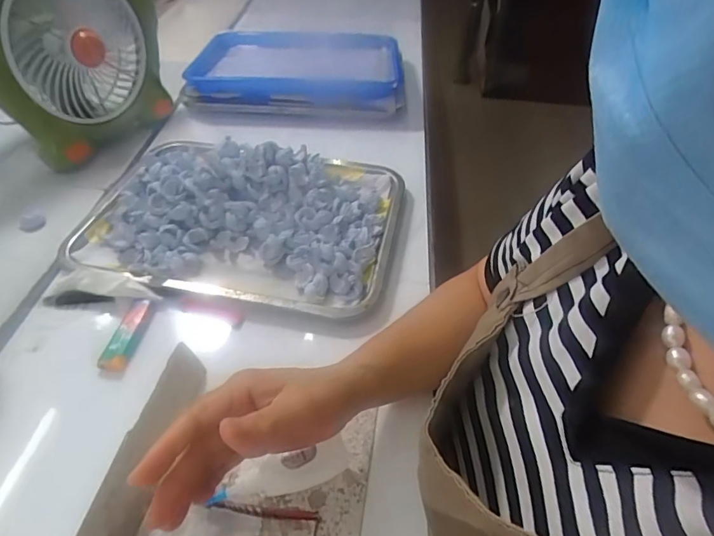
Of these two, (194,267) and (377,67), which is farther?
(377,67)

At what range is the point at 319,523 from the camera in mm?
346

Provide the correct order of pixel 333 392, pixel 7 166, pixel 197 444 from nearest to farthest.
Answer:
pixel 197 444 < pixel 333 392 < pixel 7 166

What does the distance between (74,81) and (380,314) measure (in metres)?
0.541

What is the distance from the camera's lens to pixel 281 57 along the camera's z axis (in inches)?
35.21

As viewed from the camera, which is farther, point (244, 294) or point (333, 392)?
point (244, 294)

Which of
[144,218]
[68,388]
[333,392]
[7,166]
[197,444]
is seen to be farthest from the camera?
[7,166]

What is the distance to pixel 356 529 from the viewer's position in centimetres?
34.7

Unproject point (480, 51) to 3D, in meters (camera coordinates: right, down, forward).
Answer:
(0.647, -1.132, 2.527)

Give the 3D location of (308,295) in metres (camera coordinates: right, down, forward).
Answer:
(-0.050, 0.028, 0.493)

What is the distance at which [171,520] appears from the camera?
0.905 ft

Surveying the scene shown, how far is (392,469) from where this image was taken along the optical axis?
0.369 meters

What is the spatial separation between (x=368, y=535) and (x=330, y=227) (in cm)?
31.1

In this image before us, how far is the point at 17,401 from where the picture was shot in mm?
432

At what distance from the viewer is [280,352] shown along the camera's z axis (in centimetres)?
47.6

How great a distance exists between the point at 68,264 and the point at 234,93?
0.366 meters

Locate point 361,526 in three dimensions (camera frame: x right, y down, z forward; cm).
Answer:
(0.3, 18.7, 34.9)

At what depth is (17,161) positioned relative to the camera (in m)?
0.595

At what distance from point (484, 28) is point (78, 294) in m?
2.574

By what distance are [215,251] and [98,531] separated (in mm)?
301

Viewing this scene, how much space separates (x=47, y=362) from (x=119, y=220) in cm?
17.3

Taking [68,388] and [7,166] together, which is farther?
[7,166]

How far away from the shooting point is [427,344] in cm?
37.7
